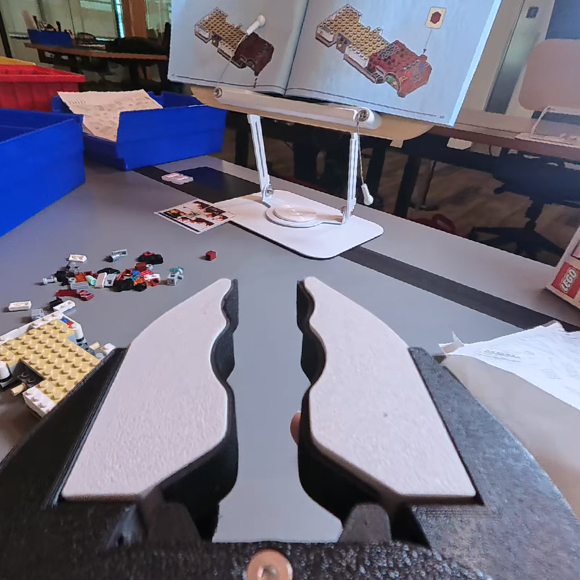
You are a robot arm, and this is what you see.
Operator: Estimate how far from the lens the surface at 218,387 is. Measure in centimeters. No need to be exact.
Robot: About 8 cm.
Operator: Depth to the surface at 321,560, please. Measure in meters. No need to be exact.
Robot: Somewhere near 0.05 m.
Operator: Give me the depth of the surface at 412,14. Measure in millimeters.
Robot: Depth: 385 mm.
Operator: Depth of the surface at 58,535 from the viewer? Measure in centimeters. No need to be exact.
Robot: 5 cm, roughly.
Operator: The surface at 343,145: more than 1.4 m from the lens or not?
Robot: Yes
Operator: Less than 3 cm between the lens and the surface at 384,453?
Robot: No
